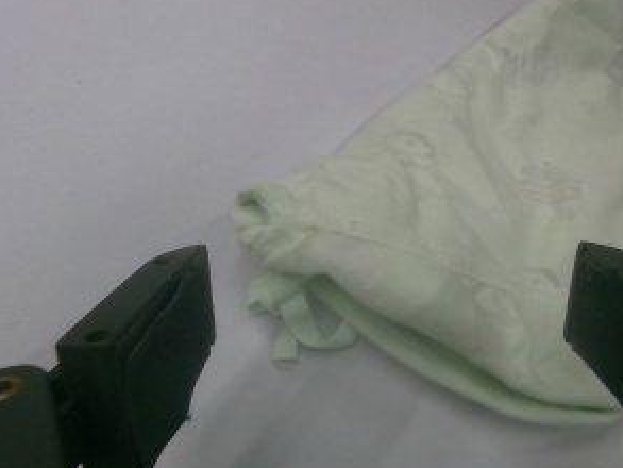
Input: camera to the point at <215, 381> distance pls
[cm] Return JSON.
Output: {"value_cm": 13}
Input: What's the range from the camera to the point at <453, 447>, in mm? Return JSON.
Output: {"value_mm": 117}
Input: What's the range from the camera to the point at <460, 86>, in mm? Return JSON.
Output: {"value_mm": 191}
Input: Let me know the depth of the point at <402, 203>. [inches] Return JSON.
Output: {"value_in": 5}
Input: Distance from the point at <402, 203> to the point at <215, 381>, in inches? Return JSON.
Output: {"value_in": 3}
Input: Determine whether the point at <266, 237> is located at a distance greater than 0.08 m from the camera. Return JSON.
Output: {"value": true}
